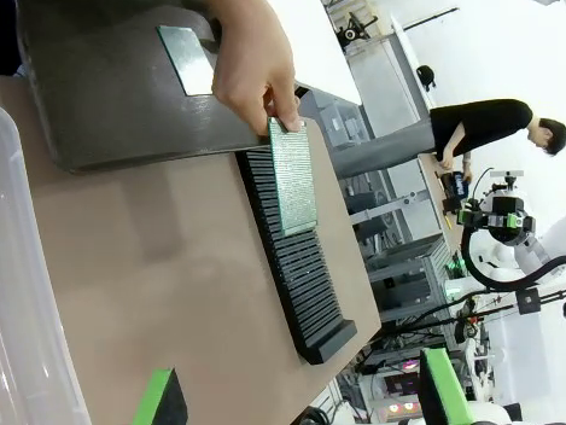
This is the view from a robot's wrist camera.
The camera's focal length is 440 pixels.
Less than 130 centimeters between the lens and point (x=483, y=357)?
no
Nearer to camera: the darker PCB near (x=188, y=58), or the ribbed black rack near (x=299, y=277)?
the darker PCB
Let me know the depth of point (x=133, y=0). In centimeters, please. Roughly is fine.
61 centimeters
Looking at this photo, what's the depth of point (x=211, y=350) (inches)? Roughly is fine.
24 inches
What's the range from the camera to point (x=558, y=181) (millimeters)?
3625 millimeters
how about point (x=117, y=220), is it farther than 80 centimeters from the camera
no
